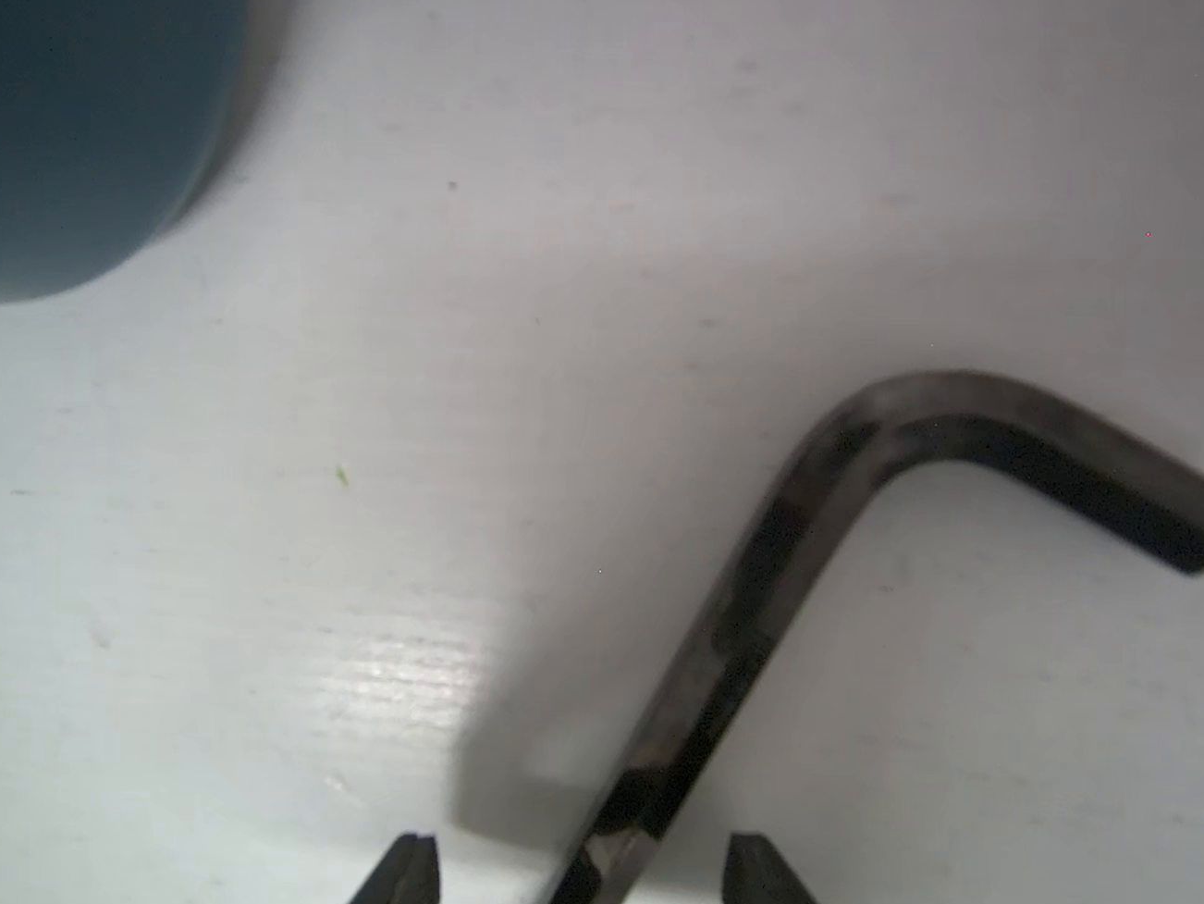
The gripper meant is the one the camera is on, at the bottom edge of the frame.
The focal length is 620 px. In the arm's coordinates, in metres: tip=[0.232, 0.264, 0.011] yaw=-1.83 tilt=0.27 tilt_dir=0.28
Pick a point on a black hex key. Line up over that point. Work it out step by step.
Black hex key: pixel (733, 625)
Going straight down, the gripper lands at: (574, 837)
Gap right in the image ≈ 0.023 m
Gap up in the image ≈ 0.036 m
Image right, in the arm's axes = (cos(yaw), sin(yaw)) = (cos(-1.83), sin(-1.83)) = (-0.256, -0.967)
Image up, in the arm's axes = (-sin(yaw), cos(yaw)) = (0.967, -0.256)
Move = gap right · image right + gap up · image up = 0.023 · (-0.256, -0.967) + 0.036 · (0.967, -0.256) = (0.029, -0.031) m
New position = tip + move = (0.232, 0.264) + (0.029, -0.031) = (0.261, 0.233) m
Length of the move = √(0.029² + (-0.031)²) = 0.042 m
Already lined up (within 0.02 m)? 0.042 ≥ 0.02, so no
